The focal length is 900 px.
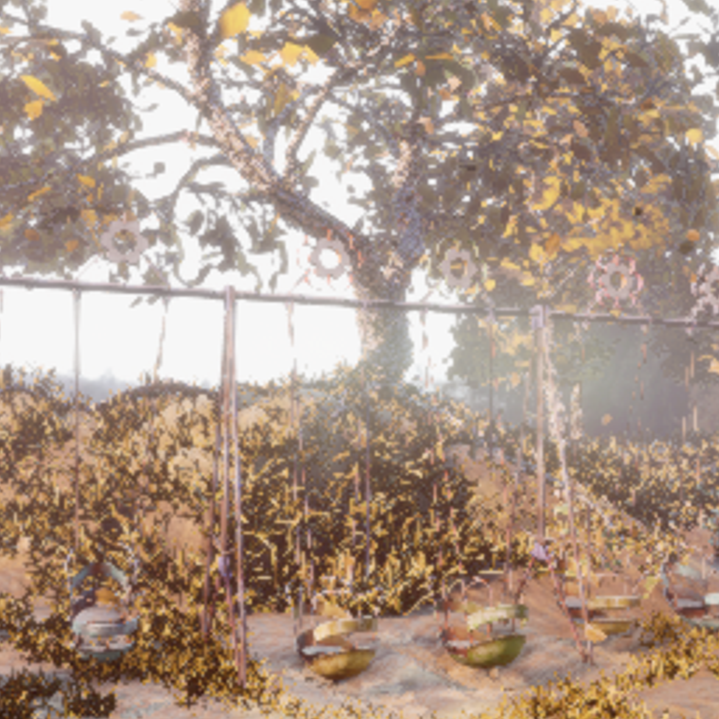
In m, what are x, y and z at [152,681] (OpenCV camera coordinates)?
(-3.33, 5.14, 14.25)

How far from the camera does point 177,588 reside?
735 inches

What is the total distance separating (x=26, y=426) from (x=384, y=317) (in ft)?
42.4

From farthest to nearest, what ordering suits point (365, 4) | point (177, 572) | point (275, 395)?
point (275, 395) → point (365, 4) → point (177, 572)

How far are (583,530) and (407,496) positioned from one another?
547 centimetres

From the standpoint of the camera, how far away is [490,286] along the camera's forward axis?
5775 cm

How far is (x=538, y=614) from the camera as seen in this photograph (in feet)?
67.7

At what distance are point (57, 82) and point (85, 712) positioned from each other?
3983 centimetres

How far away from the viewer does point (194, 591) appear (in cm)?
1856

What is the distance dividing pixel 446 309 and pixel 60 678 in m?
9.03

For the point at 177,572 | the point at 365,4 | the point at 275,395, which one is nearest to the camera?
the point at 177,572

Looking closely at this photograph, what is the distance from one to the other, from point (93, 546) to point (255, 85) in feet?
65.8

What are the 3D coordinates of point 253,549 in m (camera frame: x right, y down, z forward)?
(-2.40, 4.24, 19.91)

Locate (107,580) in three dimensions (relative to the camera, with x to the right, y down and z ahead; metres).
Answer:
(-5.86, 5.12, 20.62)

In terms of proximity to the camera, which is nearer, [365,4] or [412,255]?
[365,4]

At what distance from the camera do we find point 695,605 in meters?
19.1

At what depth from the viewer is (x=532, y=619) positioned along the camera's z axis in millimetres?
20213

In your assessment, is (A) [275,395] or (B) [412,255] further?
(B) [412,255]

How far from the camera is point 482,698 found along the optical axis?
1342 centimetres

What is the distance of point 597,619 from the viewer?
17282 millimetres

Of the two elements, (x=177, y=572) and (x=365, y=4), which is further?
(x=365, y=4)

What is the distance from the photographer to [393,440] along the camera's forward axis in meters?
24.1

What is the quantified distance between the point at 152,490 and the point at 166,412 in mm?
5397
